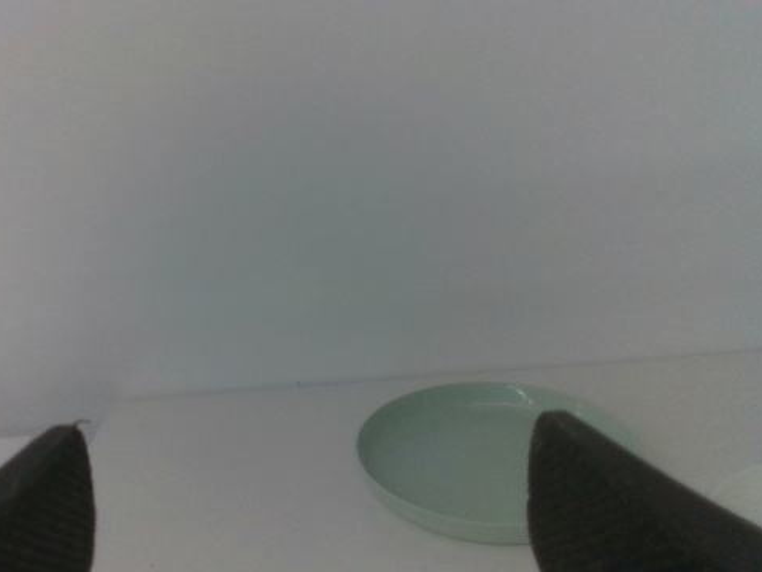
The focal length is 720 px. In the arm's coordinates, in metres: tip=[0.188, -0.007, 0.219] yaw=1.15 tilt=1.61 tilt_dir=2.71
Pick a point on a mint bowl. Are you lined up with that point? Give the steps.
Mint bowl: pixel (477, 461)
Going straight down, the gripper lands: below the picture
Error right in the picture ~ 0.116 m
Error up in the picture ~ 0.336 m
Picture right, in the arm's axes = (cos(yaw), sin(yaw)) = (cos(1.15), sin(1.15)) = (0.408, 0.913)
Picture up, in the arm's axes = (-sin(yaw), cos(yaw)) = (-0.913, 0.408)
Move = error right * picture right + error up * picture up = 0.116 * (0.408, 0.913) + 0.336 * (-0.913, 0.408) = (-0.259, 0.243) m
New position = tip + move = (0.188, -0.007) + (-0.259, 0.243) = (-0.071, 0.236) m
Distance to move = sqrt((-0.259)**2 + 0.243**2) = 0.355 m
Lined up (within 0.02 m)? 0.355 >= 0.02, so no
